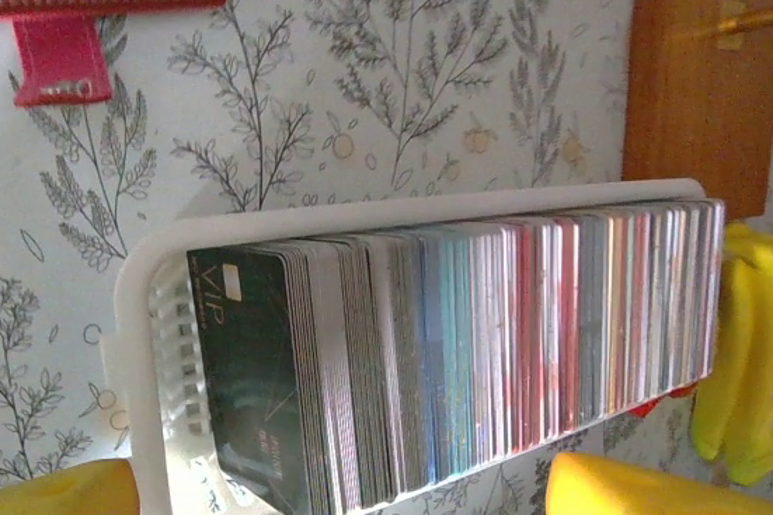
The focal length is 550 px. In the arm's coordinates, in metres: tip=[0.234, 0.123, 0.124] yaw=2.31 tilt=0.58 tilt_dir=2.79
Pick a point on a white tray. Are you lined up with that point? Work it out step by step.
White tray: at (150, 357)
Where the gripper would land: (175, 328)
Gap right in the picture ≈ -0.016 m
Gap up in the picture ≈ 0.004 m
Picture right, in the arm's axes = (cos(yaw), sin(yaw)) = (cos(2.31), sin(2.31)) = (-0.674, 0.739)
Picture up, in the arm's axes = (-sin(yaw), cos(yaw)) = (-0.739, -0.674)
Move = gap right · picture right + gap up · picture up = -0.016 · (-0.674, 0.739) + 0.004 · (-0.739, -0.674) = (0.008, -0.015) m
Target = tip + move = (0.234, 0.123) + (0.008, -0.015) = (0.242, 0.108) m
Distance to move = √(0.008² + (-0.015)²) = 0.017 m
Lined up (within 0.02 m)? 0.017 < 0.02, so yes
